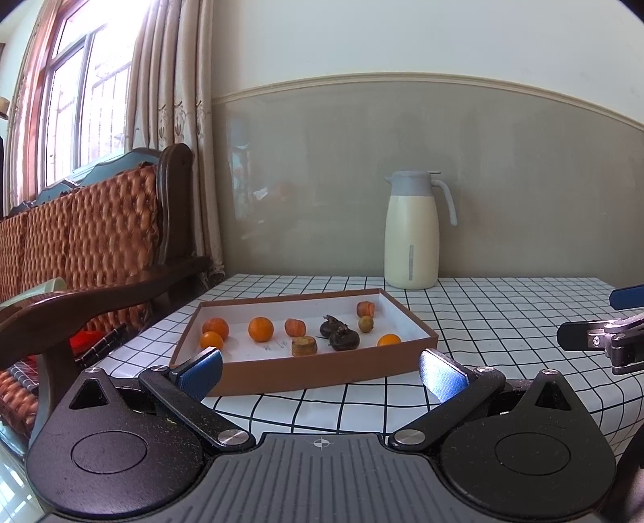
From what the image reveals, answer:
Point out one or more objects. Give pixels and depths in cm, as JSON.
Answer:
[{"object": "small olive-green round fruit", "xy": [365, 324], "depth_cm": 47.5}, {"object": "brownish stub", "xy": [304, 346], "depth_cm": 40.0}]

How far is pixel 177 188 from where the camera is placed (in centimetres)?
73.7

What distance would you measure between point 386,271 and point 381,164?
28.8 centimetres

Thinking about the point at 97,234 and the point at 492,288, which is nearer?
the point at 492,288

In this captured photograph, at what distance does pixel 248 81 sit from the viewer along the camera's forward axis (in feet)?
2.513

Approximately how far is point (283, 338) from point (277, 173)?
52.8 centimetres

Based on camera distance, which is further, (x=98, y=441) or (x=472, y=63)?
(x=472, y=63)

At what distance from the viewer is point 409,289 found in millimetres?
685

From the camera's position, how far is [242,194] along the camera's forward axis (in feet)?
2.787

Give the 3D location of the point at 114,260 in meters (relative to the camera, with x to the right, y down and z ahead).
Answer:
(-0.598, -0.050, 0.718)

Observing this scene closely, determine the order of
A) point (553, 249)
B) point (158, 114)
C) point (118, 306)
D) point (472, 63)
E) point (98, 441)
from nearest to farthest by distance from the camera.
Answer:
1. point (98, 441)
2. point (118, 306)
3. point (472, 63)
4. point (553, 249)
5. point (158, 114)

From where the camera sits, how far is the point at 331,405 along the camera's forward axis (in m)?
0.310

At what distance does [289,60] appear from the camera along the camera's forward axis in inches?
28.63

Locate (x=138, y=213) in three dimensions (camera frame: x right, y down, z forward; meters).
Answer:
(-0.508, -0.176, 0.709)

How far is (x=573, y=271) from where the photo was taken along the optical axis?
2.278ft

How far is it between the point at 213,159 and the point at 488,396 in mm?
942

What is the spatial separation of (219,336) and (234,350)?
0.102 ft

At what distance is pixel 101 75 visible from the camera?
968 millimetres
